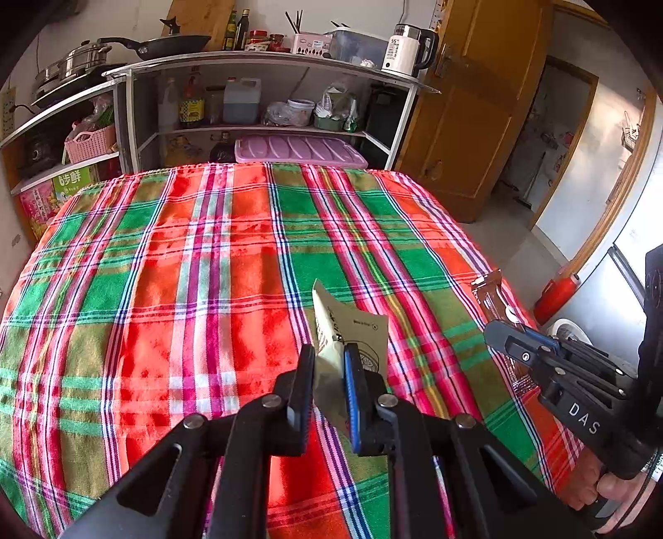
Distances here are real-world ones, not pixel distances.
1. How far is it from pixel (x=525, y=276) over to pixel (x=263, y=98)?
1835 millimetres.
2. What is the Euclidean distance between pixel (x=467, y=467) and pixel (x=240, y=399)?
119 millimetres.
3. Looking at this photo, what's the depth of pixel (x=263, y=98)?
914 millimetres.
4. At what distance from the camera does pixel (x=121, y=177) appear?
248 millimetres.
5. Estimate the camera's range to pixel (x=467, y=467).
44 millimetres.
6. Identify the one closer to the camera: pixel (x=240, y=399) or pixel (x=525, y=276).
Pixel (x=240, y=399).
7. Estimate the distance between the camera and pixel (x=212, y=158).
977 millimetres.
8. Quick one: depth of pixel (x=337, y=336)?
111 millimetres.
